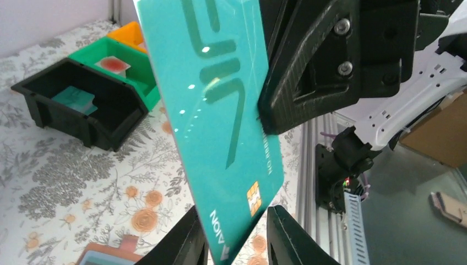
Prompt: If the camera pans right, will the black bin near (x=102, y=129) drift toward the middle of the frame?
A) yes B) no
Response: B) no

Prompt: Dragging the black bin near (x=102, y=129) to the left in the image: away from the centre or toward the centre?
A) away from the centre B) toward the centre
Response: A) away from the centre

